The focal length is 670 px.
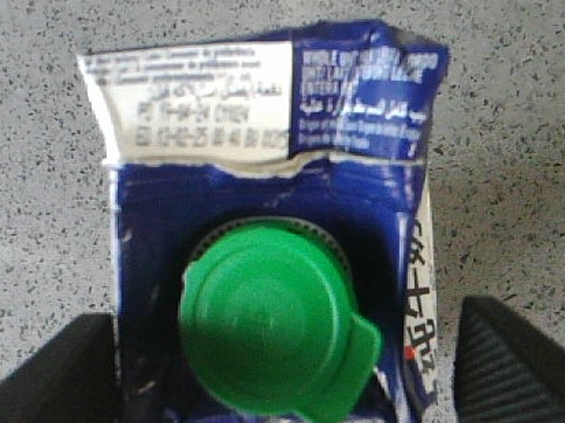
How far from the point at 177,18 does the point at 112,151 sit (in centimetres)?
24.1

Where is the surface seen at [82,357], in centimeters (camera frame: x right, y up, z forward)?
(-2.9, -2.1, 9.9)

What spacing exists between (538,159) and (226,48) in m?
0.227

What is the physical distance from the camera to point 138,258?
0.121m

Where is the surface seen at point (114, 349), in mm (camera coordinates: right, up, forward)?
(-28, -23, 115)

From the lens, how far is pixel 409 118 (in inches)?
4.39

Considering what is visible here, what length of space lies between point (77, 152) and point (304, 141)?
24.1cm

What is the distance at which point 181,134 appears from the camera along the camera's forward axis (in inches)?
4.68

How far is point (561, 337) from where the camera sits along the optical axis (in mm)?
294

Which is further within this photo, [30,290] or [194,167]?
[30,290]

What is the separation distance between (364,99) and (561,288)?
0.217m

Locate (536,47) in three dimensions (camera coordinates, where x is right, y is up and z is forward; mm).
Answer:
(121, 78, 314)

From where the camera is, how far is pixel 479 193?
30.7 cm

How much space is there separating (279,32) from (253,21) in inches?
8.87

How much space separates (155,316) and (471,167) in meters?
0.220

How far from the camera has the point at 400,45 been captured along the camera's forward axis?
0.113 meters

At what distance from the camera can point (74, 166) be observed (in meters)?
0.336

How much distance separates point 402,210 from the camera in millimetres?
116

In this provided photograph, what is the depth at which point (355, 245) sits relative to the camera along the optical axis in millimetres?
124

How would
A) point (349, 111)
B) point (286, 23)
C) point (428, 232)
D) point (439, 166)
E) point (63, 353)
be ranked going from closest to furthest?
1. point (63, 353)
2. point (349, 111)
3. point (428, 232)
4. point (439, 166)
5. point (286, 23)

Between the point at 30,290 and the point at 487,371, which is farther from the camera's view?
the point at 30,290

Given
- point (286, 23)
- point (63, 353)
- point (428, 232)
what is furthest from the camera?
point (286, 23)
